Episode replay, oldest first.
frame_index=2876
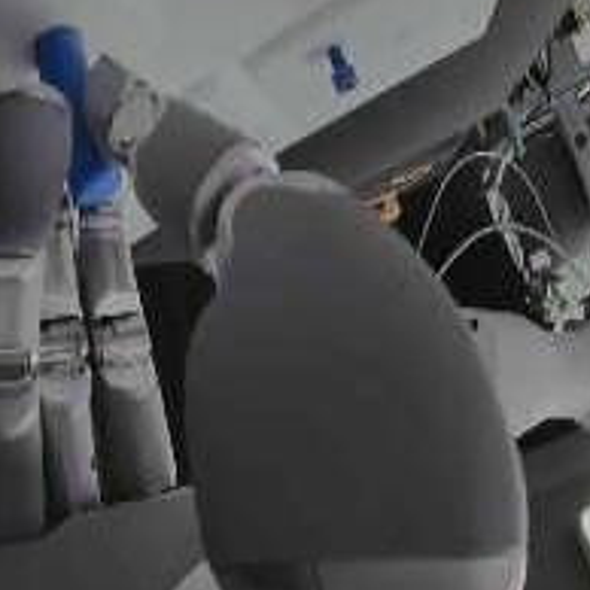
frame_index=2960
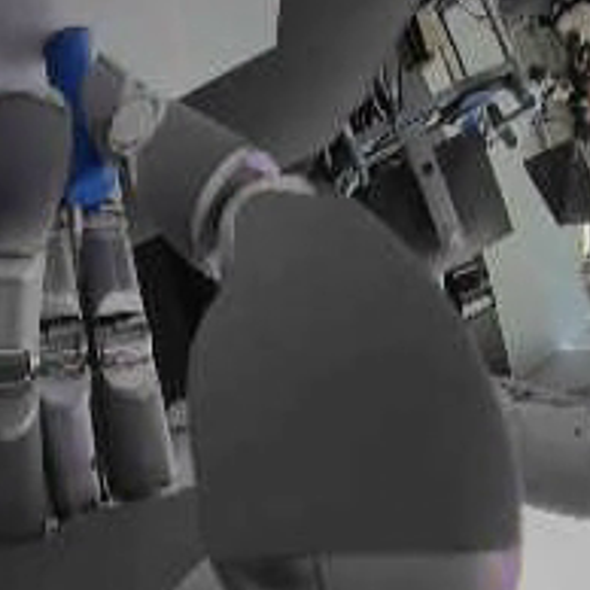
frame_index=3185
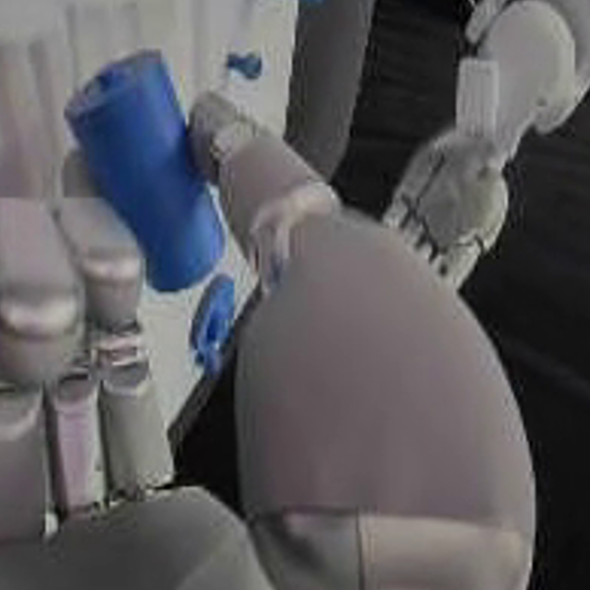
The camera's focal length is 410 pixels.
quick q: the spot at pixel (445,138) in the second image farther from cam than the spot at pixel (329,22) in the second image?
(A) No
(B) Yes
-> (B)
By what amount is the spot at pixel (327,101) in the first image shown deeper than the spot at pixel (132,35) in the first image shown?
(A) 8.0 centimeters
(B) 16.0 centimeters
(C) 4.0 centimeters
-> (B)
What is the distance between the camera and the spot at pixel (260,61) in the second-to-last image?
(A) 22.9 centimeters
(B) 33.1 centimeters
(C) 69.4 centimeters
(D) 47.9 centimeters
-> (A)
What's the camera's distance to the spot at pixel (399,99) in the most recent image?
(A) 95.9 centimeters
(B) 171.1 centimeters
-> (B)
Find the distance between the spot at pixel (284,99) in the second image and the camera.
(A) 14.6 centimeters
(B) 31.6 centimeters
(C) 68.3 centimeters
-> (B)
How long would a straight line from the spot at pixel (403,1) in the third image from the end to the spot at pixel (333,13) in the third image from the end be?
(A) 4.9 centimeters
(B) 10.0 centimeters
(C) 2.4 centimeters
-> (A)
